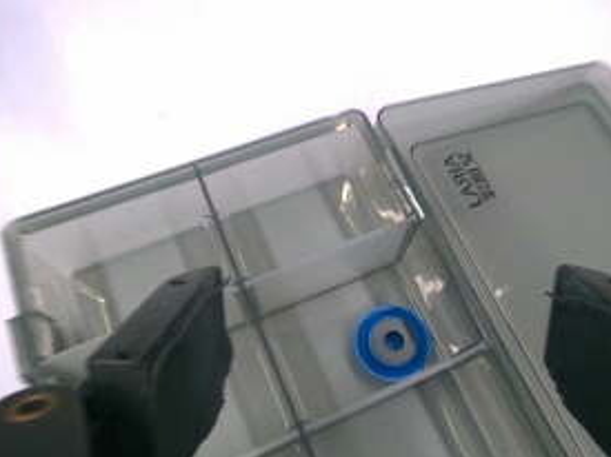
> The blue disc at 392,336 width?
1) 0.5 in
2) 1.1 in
2)
